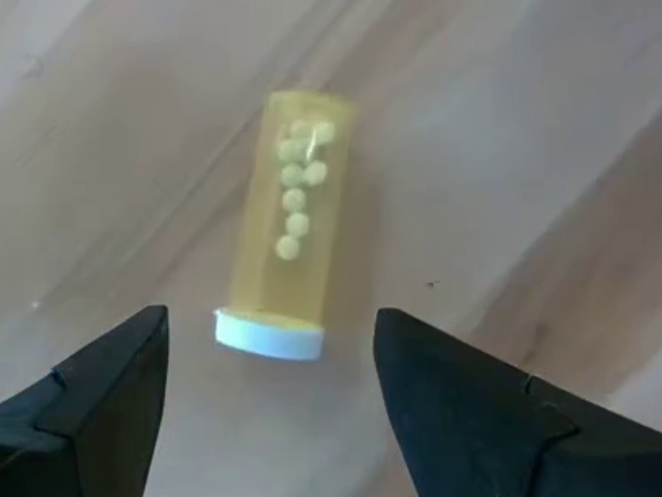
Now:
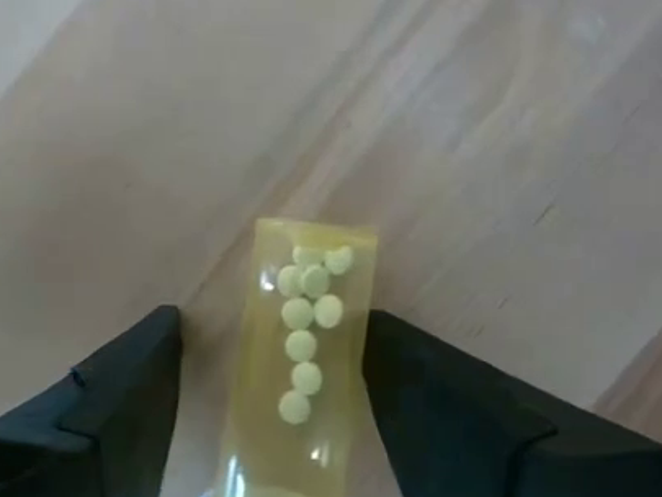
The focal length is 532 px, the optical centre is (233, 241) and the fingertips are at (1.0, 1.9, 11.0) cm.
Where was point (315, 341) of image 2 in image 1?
[305, 196]
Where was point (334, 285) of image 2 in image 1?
[321, 153]
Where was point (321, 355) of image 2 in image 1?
[309, 206]
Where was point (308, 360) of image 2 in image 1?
[299, 211]
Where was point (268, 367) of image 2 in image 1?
[269, 217]
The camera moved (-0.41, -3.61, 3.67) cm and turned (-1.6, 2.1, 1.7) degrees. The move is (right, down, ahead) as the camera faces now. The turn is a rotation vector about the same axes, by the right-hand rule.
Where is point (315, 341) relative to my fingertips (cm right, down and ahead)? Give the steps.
Same point in image 1: (305, 196)
Lens distortion: small
Corrected for the turn = (305, 196) rotated by (1.6, -2.1, -1.7) degrees = (284, 179)
Parallax in y = 179 − 341 = -162 px
Pixels from centre = 179 − 241 = -62 px
Depth = (focal length × move down − pixels from centre × move ahead) / parallax = (532 × (-3.61) − (-62) × 3.67) / (-162) = (-1920.52 − (-227.54)) / (-162) = -1692.98 / (-162) = 10.5 cm
Right of the camera = (x − centre x) × depth / focal length = (315 − 233) × 10.5 / 532 = 1.6 cm
Down from the camera = (y − centre y) × depth / focal length = (341 − 241) × 10.5 / 532 = 2.0 cm
Offset = (right, down, depth) − fingertips = (1.6, 2.0, 10.5) − (1.0, 1.9, 11.0) = (0.6, 0.1, -0.5) cm
If I closed now, would that point be between the fingertips? yes
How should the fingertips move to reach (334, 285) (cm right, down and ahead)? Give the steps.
Same point in image 1: (321, 153)
Lens distortion: small
Corrected for the turn = (321, 153) rotated by (1.6, -2.1, -1.7) degrees = (299, 136)
Parallax in y = 136 − 285 = -149 px
Pixels from centre = 136 − 241 = -105 px
Depth = (focal length × move down − pixels from centre × move ahead) / parallax = (532 × (-3.61) − (-105) × 3.67) / (-149) = (-1920.52 − (-385.35)) / (-149) = -1535.17 / (-149) = 10.3 cm
Right of the camera = (x − centre x) × depth / focal length = (334 − 233) × 10.3 / 532 = 2.0 cm
Down from the camera = (y − centre y) × depth / focal length = (285 − 241) × 10.3 / 532 = 0.9 cm
Offset = (right, down, depth) − fingertips = (2.0, 0.9, 10.3) − (1.0, 1.9, 11.0) = (1.0, -1.0, -0.7) cm
If I closed now, would that point be between the fingertips? maybe
